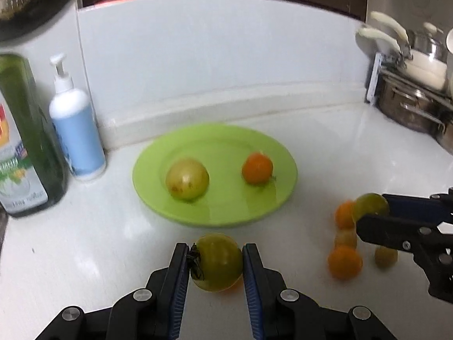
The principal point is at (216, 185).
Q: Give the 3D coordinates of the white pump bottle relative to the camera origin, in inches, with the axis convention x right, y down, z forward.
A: [-7.0, -3.0, 10.6]
